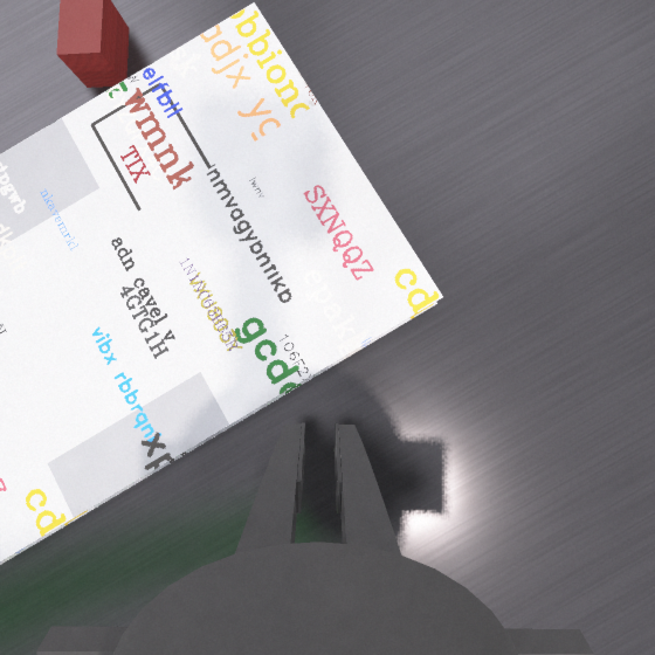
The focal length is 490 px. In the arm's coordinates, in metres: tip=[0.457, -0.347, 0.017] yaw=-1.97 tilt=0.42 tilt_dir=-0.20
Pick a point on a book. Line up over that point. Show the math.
Book: pixel (179, 271)
Spot straight below the gripper: (323, 431)
Gap right in the picture ≈ -0.058 m
Gap up in the picture ≈ 0.065 m
Picture right, in the arm's axes = (cos(yaw), sin(yaw)) = (cos(-1.97), sin(-1.97)) = (-0.389, -0.921)
Picture up, in the arm's axes = (-sin(yaw), cos(yaw)) = (0.921, -0.389)
Move = gap right × picture right + gap up × picture up = -0.058 × (-0.389, -0.921) + 0.065 × (0.921, -0.389) = (0.082, 0.028) m
New position = tip + move = (0.457, -0.347) + (0.082, 0.028) = (0.539, -0.319) m
Distance to move = √(0.082² + 0.028²) = 0.087 m
Already lined up (within 0.02 m)? 0.087 ≥ 0.02, so no
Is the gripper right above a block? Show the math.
Block: pixel (94, 41)
Spot straight below the gripper: (323, 431)
Gap right in the picture ≈ -0.096 m
Gap up in the picture ≈ 0.161 m
Picture right, in the arm's axes = (cos(yaw), sin(yaw)) = (cos(-1.97), sin(-1.97)) = (-0.389, -0.921)
Picture up, in the arm's axes = (-sin(yaw), cos(yaw)) = (0.921, -0.389)
Move = gap right × picture right + gap up × picture up = -0.096 × (-0.389, -0.921) + 0.161 × (0.921, -0.389) = (0.186, 0.026) m
New position = tip + move = (0.457, -0.347) + (0.186, 0.026) = (0.643, -0.321) m
Distance to move = √(0.186² + 0.026²) = 0.188 m
Lined up (within 0.02 m)? 0.188 ≥ 0.02, so no
